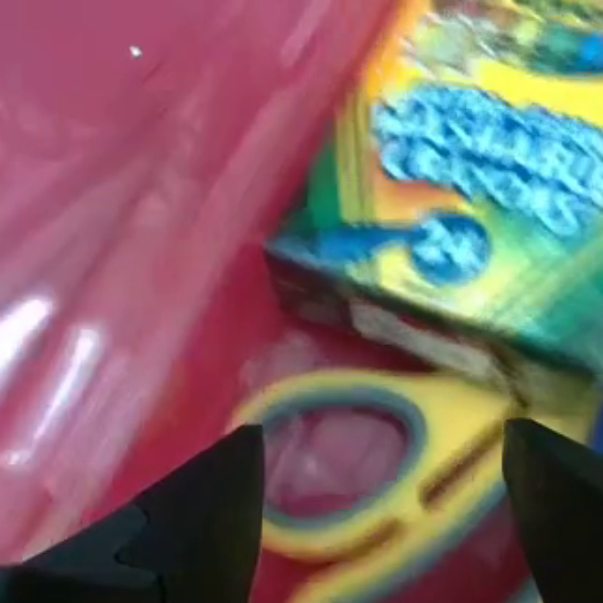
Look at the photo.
Depth-wise, along the approach, the green-and-yellow crayon box at (510, 169) lies in front of the fingers by 3.6 cm.
Only counting the approach direction, the yellow-handled scissors at (351, 491) are forward of the fingertip plane by 2.0 cm.
Measured sideways from the fingers, the position of the green-and-yellow crayon box at (510, 169) is 2.8 cm to the right.
Taken left-right from the claw, the yellow-handled scissors at (351, 491) are located 0.5 cm to the left.
In the gripper's frame, the yellow-handled scissors at (351, 491)'s up/down displacement from the approach line is 2.2 cm down.
